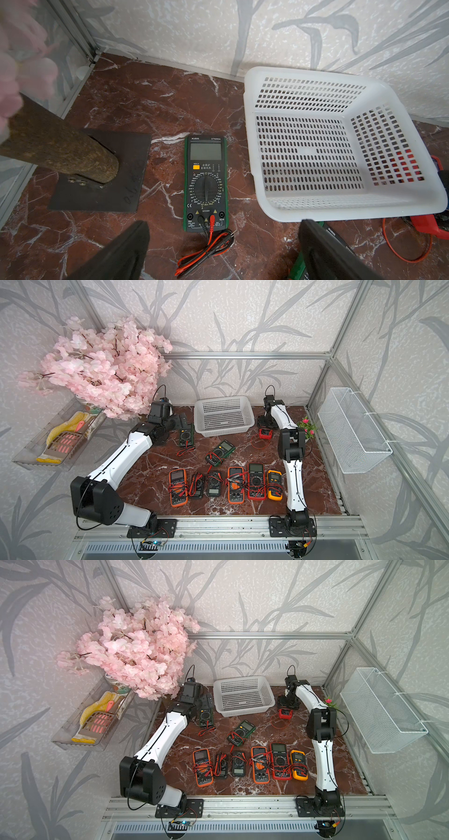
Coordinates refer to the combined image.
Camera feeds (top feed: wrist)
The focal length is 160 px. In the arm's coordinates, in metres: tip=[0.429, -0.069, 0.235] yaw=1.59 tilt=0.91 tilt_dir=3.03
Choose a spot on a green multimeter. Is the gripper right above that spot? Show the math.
Green multimeter: at (205, 184)
Where the gripper would land: (205, 220)
Error right in the image: about 0.000 m
Error up in the image: about 0.058 m
Image right, in the arm's axes = (cos(yaw), sin(yaw)) = (cos(1.59), sin(1.59)) = (-0.019, 1.000)
Image up, in the arm's axes = (-sin(yaw), cos(yaw)) = (-1.000, -0.019)
Move = error right * image right + error up * image up = 0.000 * (-0.019, 1.000) + 0.058 * (-1.000, -0.019) = (-0.058, -0.001) m
New position = tip + move = (0.429, -0.069) + (-0.058, -0.001) = (0.371, -0.070) m
Length of the move = sqrt((-0.058)^2 + (-0.001)^2) = 0.058 m
Lined up (within 0.02 m)? 0.058 >= 0.02, so no
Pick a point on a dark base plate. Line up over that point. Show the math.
Dark base plate: at (130, 171)
Where the gripper would land: (205, 220)
Error right in the image: about -0.145 m
Error up in the image: about 0.081 m
Image right, in the arm's axes = (cos(yaw), sin(yaw)) = (cos(1.59), sin(1.59)) = (-0.019, 1.000)
Image up, in the arm's axes = (-sin(yaw), cos(yaw)) = (-1.000, -0.019)
Move = error right * image right + error up * image up = -0.145 * (-0.019, 1.000) + 0.081 * (-1.000, -0.019) = (-0.078, -0.147) m
New position = tip + move = (0.429, -0.069) + (-0.078, -0.147) = (0.351, -0.216) m
Length of the move = sqrt((-0.078)^2 + (-0.147)^2) = 0.166 m
Lined up to begin with (within 0.02 m)? 0.166 >= 0.02, so no
